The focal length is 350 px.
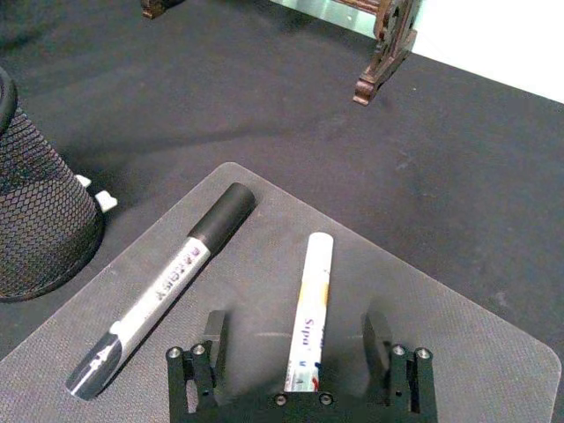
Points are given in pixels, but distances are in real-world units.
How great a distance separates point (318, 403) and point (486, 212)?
0.19m

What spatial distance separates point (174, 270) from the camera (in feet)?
0.61

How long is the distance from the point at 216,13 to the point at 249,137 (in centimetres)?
19.6

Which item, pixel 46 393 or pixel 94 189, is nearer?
pixel 46 393

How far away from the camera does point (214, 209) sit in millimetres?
208

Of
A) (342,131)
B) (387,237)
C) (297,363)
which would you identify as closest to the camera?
(297,363)

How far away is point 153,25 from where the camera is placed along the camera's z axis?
0.36 m

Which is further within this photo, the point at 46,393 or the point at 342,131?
the point at 342,131

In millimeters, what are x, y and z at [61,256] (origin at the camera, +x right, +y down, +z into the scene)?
(-119, 25, 187)

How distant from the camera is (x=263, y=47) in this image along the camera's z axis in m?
0.34

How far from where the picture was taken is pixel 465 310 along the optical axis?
0.619 feet

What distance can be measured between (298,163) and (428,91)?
0.469 feet

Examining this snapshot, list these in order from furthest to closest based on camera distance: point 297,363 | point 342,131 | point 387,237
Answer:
point 342,131, point 387,237, point 297,363

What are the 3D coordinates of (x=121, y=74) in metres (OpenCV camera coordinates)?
(-0.144, -0.124, 0.312)

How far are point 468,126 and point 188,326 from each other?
0.830 feet

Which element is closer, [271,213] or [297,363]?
[297,363]

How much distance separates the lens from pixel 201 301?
19.1 centimetres

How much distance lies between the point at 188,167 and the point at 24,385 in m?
0.15

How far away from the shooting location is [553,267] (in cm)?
20.5

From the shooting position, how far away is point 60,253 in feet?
0.61

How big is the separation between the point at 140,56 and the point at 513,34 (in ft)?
1.07

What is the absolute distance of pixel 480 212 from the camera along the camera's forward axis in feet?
0.74

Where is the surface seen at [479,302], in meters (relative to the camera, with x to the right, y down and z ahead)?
(0.112, 0.051, 0.192)
